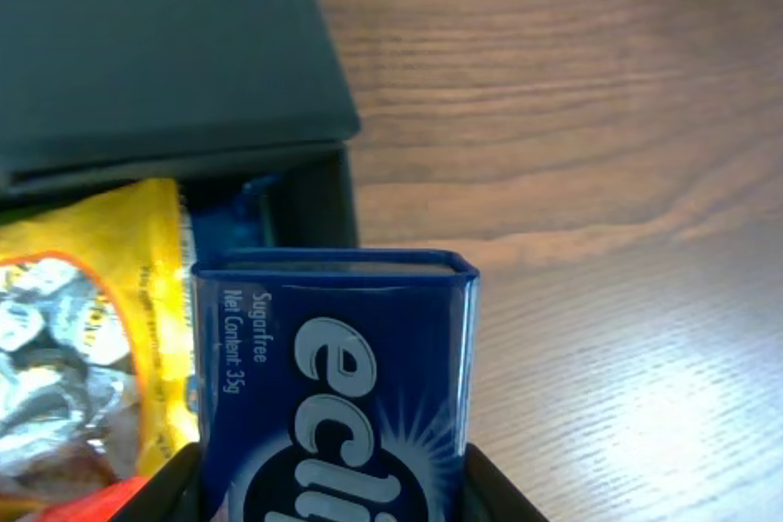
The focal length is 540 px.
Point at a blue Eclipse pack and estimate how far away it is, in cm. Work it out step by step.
Location: (334, 329)
Edge pixels: (200, 414), (467, 414)
Size in pixels = 467 − 200 = 267 px
Actual size ≈ 3.7 cm
Depth = focal length × actual size ÷ size in pixels = 540 × 3.7 ÷ 267 = 7.5 cm
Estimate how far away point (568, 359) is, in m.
0.275
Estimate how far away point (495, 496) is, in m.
0.073
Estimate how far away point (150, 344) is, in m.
0.146
